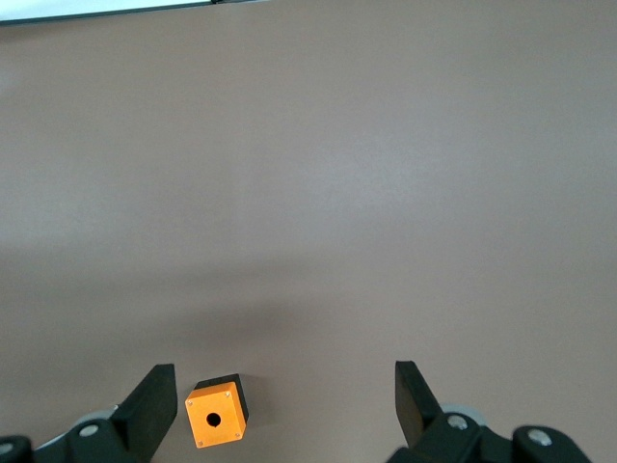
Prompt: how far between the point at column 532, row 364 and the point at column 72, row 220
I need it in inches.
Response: 31.2

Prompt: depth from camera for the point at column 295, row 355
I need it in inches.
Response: 24.3

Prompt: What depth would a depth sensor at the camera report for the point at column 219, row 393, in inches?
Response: 22.1

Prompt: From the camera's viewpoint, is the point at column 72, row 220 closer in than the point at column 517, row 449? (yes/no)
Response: No.

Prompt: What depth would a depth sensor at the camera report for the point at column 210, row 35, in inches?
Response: 23.1

